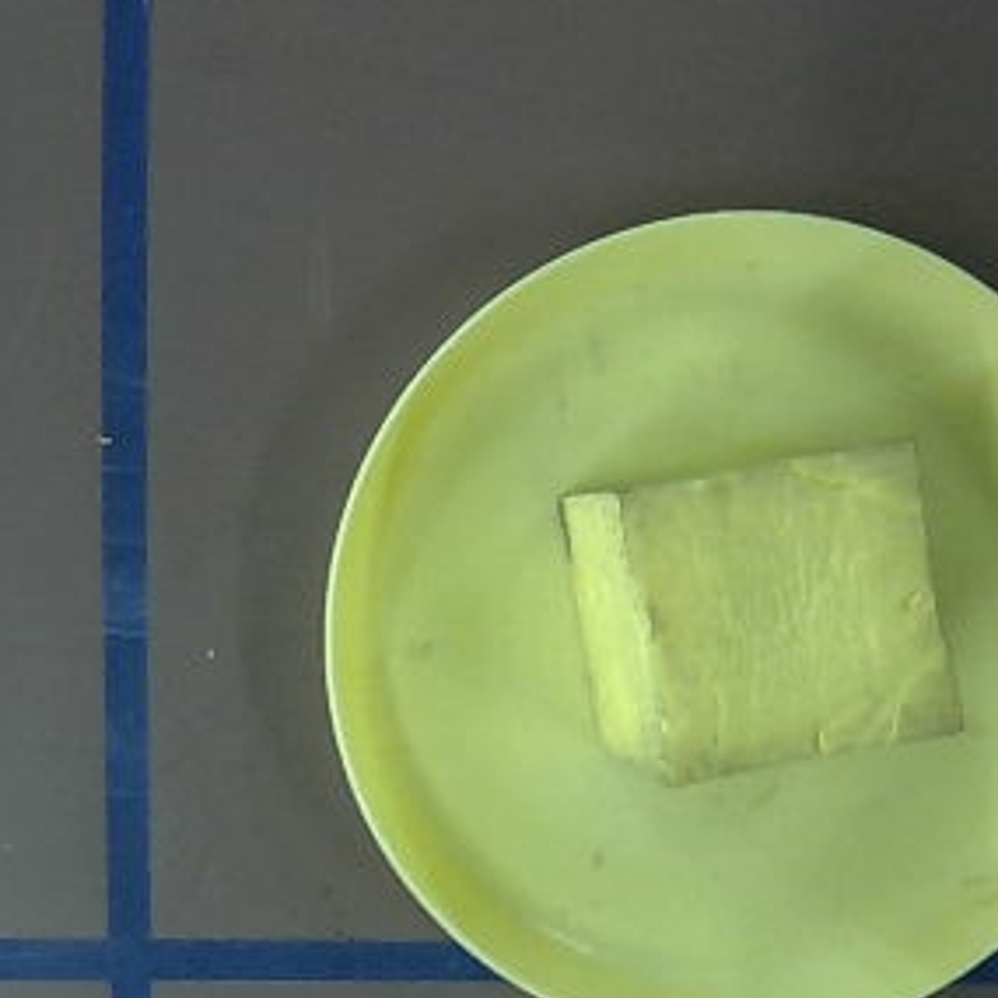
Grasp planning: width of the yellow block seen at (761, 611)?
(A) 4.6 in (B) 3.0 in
(B)
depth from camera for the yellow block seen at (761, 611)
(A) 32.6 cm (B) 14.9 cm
(A)
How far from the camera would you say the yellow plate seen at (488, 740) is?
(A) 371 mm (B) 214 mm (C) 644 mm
(A)
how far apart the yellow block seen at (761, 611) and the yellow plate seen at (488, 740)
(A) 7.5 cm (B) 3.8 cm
(A)
